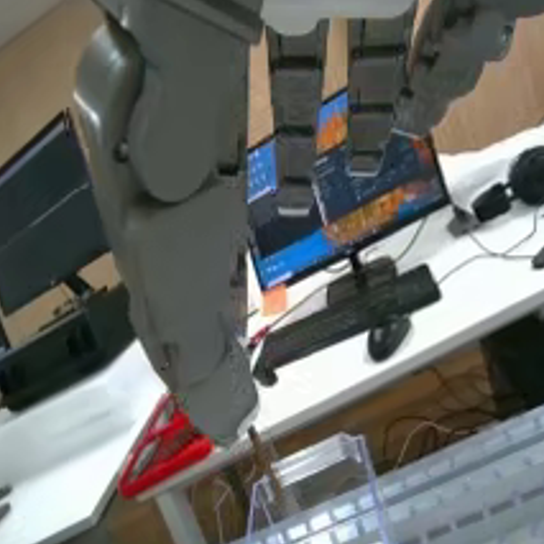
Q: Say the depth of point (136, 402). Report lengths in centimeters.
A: 101.0 centimeters, roughly.
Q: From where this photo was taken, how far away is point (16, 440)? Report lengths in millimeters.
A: The camera is 1033 millimeters from point (16, 440).
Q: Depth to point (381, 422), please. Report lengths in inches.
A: Roughly 68.5 inches.
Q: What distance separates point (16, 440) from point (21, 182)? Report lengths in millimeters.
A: About 590 millimeters.
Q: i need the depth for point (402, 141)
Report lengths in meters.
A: I'd estimate 0.911 meters.
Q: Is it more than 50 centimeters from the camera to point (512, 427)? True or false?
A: False
